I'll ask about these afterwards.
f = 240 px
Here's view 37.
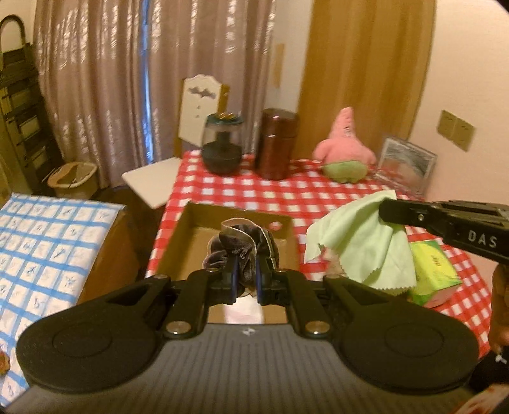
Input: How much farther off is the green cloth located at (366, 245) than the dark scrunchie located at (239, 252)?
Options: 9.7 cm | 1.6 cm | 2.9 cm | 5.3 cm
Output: 2.9 cm
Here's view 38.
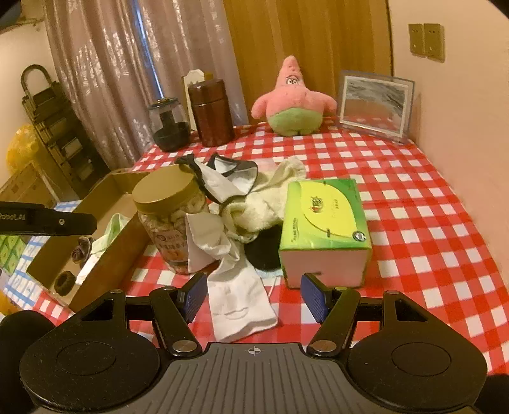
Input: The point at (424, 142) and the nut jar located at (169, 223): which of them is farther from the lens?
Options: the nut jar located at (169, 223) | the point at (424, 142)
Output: the point at (424, 142)
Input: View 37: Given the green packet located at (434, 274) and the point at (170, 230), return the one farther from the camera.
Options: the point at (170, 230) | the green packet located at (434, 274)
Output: the point at (170, 230)
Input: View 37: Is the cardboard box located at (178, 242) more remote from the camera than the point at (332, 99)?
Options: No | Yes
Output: No
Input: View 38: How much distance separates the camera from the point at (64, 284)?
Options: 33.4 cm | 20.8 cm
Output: 33.4 cm
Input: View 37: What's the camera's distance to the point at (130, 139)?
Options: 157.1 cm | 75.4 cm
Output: 157.1 cm
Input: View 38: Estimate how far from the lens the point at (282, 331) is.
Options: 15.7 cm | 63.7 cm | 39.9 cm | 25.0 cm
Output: 25.0 cm
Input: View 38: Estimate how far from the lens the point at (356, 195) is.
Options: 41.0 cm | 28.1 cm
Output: 28.1 cm
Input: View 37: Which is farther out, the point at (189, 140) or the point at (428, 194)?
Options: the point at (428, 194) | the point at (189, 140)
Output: the point at (189, 140)
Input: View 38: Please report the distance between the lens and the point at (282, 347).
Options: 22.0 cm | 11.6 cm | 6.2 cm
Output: 6.2 cm
